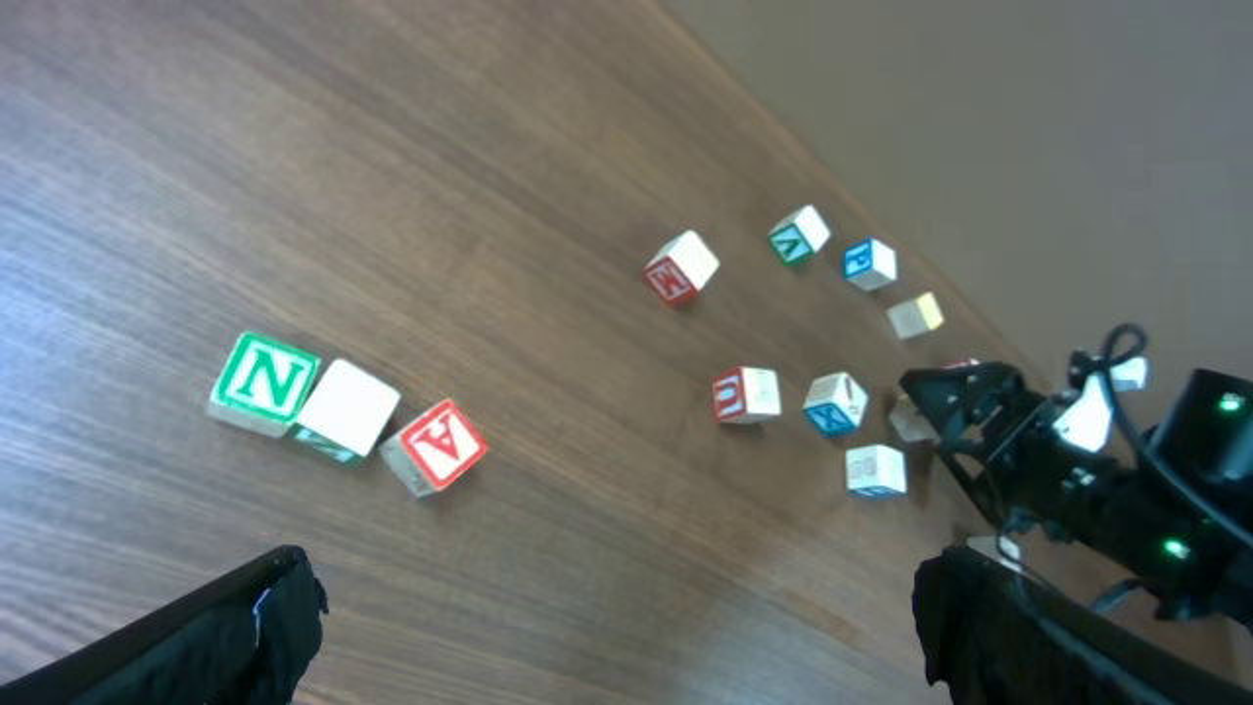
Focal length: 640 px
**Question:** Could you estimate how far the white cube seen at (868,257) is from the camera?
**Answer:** 52.4 centimeters

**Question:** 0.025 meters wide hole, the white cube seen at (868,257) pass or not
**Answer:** nope

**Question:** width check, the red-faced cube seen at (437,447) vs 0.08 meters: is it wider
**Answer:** nope

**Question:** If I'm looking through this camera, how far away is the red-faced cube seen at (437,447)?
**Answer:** 27.0 centimeters

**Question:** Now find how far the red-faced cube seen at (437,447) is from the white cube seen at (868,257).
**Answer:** 39.6 centimeters

